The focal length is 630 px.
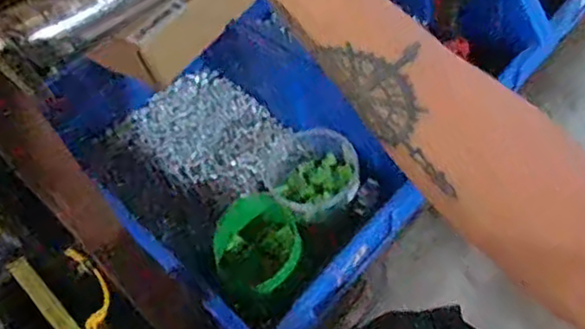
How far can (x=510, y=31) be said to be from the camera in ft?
2.790

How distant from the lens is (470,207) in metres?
0.308

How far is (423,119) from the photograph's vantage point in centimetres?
29.4

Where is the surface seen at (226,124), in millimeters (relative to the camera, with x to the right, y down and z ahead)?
(-91, -59, 936)

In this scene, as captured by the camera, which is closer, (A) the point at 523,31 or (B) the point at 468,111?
(B) the point at 468,111

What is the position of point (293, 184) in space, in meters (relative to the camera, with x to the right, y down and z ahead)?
(0.005, 0.025, 0.826)

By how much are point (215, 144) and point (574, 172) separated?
2.204ft

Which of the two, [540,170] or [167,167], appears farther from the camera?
[167,167]

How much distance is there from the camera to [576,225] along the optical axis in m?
0.291

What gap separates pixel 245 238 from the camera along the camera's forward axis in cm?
80.5

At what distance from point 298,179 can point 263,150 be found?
0.312 feet

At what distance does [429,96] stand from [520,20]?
0.625 m

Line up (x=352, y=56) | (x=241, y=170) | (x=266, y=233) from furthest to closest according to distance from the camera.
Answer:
(x=241, y=170) > (x=266, y=233) > (x=352, y=56)

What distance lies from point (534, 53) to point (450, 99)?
628 mm

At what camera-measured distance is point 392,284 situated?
3.157 ft

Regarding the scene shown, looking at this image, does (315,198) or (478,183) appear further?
(315,198)

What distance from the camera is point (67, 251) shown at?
844 millimetres

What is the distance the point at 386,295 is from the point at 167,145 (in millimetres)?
391

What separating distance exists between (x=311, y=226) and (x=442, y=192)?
1.635 ft

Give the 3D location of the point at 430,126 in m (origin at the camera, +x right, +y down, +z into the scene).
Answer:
(0.066, -0.018, 0.295)

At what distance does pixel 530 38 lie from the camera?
0.839m

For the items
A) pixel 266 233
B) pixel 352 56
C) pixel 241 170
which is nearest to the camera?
pixel 352 56

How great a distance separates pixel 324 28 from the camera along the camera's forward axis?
288 mm
